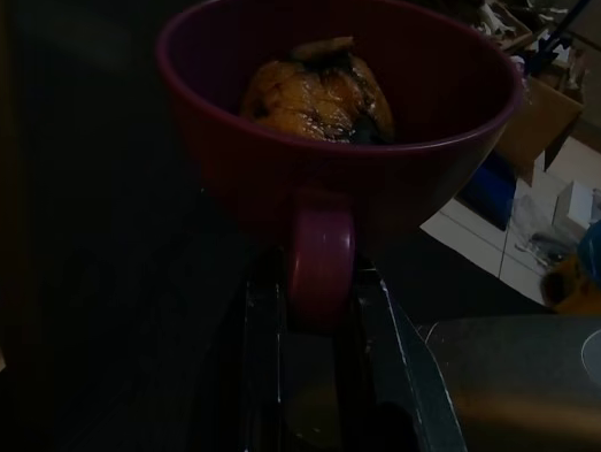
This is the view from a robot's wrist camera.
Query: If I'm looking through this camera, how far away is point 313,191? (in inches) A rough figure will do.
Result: Roughly 4in from the viewpoint.
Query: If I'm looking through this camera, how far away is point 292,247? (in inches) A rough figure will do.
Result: Looks like 3in.
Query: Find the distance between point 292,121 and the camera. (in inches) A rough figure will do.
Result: Close to 5in.
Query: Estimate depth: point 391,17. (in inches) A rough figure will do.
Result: The camera is 6in from point 391,17.
